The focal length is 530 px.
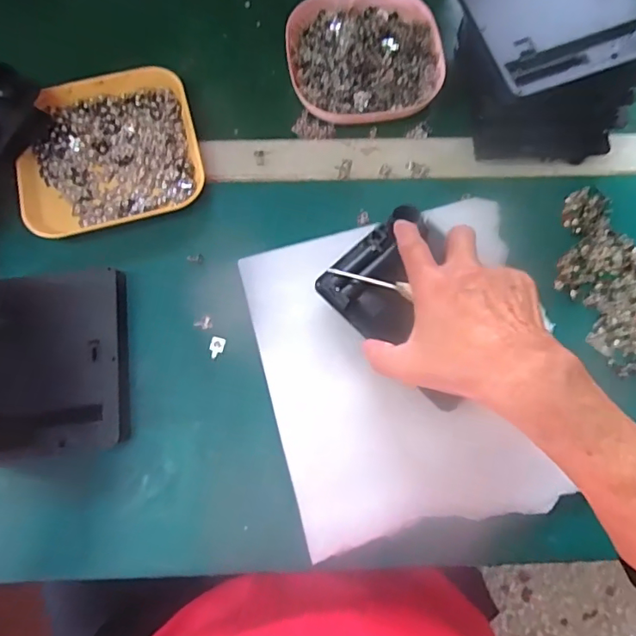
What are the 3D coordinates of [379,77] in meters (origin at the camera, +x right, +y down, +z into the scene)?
(0.055, -0.215, 0.459)

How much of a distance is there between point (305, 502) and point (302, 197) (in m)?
0.241

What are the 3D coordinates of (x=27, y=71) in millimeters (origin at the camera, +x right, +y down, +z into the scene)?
(-305, -260, 543)

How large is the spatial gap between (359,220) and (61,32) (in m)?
0.390

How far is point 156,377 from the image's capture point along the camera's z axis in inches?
15.87

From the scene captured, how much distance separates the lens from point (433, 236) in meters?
0.414

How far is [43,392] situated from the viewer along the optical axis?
1.254ft

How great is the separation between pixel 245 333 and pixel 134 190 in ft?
0.508

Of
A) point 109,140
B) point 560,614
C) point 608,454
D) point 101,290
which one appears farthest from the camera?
point 560,614

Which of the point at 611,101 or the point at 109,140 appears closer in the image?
the point at 611,101

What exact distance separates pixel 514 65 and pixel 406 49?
0.127 metres

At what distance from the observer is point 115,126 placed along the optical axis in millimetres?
452

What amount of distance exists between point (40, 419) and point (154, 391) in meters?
0.079

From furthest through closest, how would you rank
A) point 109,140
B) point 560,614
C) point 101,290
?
1. point 560,614
2. point 109,140
3. point 101,290

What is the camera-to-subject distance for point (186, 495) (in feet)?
1.265

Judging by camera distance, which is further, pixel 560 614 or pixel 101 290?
pixel 560 614

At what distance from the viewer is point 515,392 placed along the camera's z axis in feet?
0.977

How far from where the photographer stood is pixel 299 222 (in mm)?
437

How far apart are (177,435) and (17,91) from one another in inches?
11.97

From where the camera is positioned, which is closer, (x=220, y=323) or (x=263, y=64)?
(x=220, y=323)

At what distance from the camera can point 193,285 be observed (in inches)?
16.49

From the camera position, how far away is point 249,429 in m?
0.390

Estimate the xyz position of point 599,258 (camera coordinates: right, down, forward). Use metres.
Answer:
(0.229, -0.049, 0.424)
